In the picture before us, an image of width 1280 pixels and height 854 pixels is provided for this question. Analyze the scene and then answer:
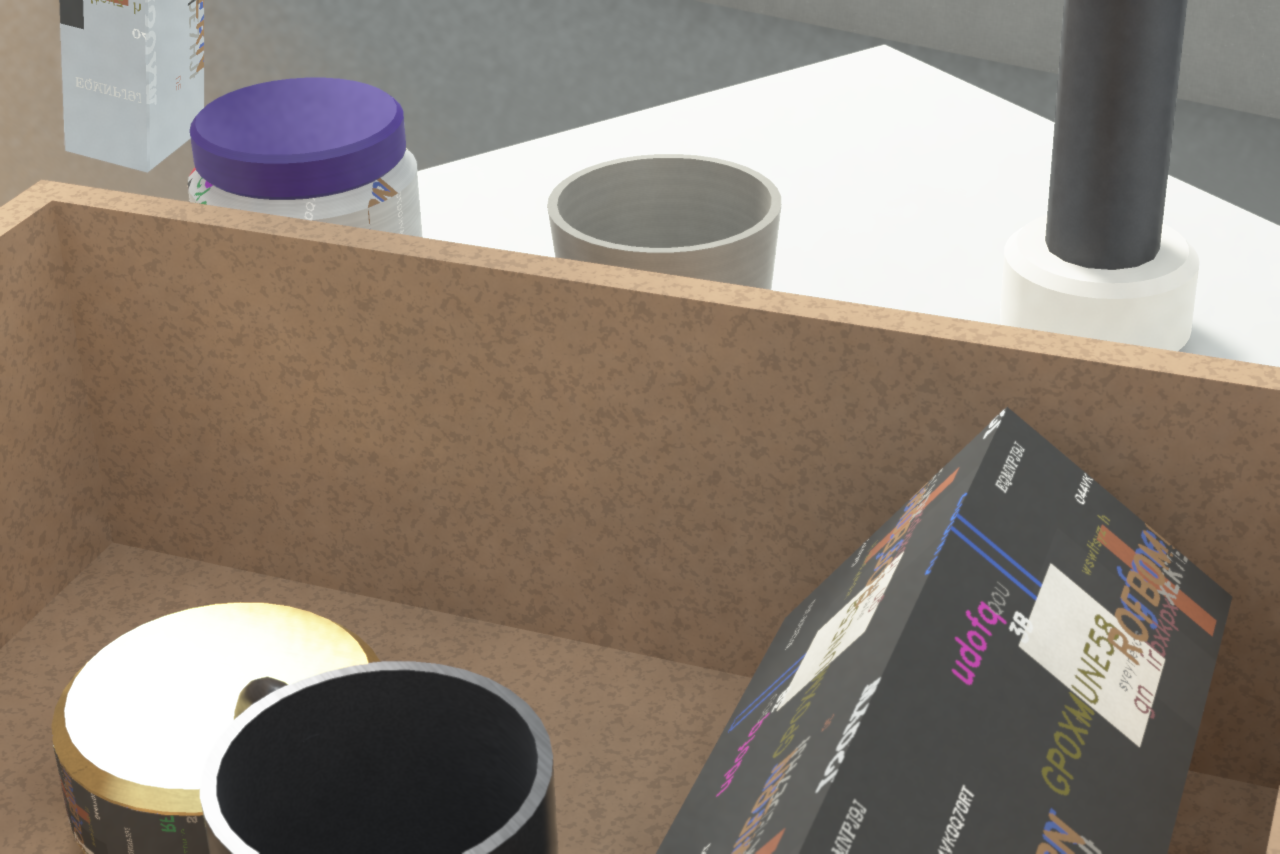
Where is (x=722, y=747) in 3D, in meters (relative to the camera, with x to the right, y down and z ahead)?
(0.019, 0.075, 0.508)

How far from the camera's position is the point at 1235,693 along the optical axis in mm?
553

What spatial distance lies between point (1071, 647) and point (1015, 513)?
0.116 feet

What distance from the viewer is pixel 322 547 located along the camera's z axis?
0.644 m

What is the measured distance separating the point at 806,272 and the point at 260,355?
0.917ft

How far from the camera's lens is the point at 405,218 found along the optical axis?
2.239 ft

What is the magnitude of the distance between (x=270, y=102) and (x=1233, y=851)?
0.370 m

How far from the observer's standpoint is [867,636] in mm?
457

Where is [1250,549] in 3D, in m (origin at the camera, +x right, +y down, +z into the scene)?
(0.150, 0.030, 0.531)

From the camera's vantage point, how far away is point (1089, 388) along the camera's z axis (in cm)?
52.5

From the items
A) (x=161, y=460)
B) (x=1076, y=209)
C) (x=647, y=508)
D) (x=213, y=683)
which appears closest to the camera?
(x=213, y=683)

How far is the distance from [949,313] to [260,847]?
409 millimetres

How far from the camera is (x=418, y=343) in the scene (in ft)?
1.946

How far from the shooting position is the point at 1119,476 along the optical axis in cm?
53.4

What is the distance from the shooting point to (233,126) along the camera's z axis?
2.207 feet

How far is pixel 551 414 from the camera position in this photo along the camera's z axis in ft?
1.931

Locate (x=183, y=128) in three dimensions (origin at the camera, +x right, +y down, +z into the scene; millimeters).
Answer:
(-178, -116, 844)

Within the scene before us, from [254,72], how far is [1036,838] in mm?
3234

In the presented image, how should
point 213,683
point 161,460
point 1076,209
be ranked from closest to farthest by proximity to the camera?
point 213,683
point 161,460
point 1076,209

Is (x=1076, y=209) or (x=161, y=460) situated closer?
(x=161, y=460)

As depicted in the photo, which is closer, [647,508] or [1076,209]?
[647,508]

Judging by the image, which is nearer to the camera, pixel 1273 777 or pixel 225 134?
pixel 1273 777

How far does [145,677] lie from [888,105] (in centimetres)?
52.5
